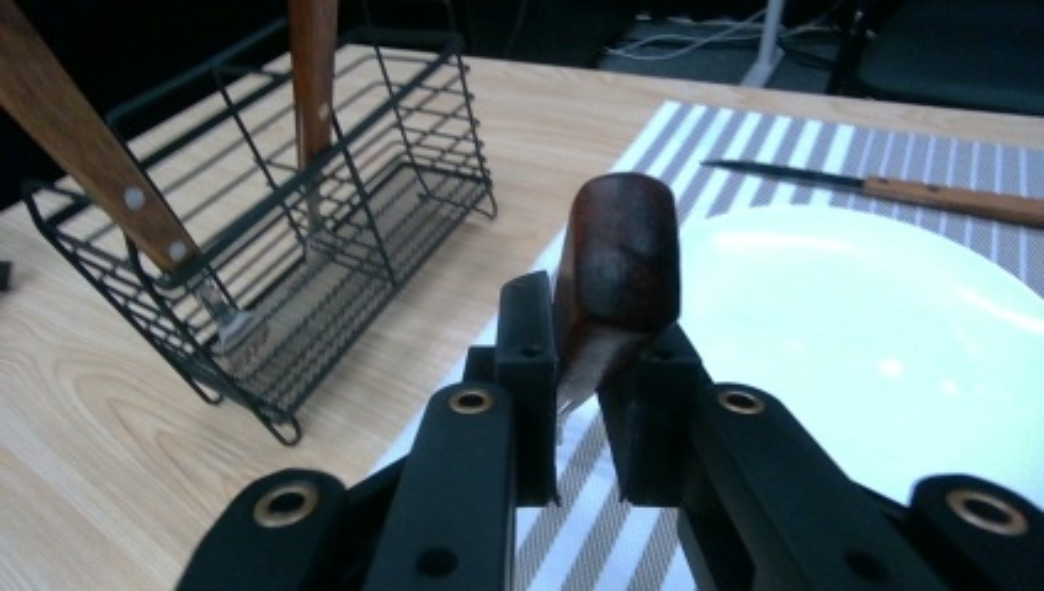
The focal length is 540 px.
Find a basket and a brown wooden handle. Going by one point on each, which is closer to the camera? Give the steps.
Basket: at (291, 279), depth ≈ 36.9 cm
Brown wooden handle: at (45, 104), depth ≈ 13.5 cm
Compare the depths: 13.5 < 36.9
Answer: brown wooden handle
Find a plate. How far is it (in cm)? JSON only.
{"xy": [850, 313], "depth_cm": 28.2}
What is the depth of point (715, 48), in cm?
189.1
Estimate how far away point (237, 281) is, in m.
0.37
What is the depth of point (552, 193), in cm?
40.0
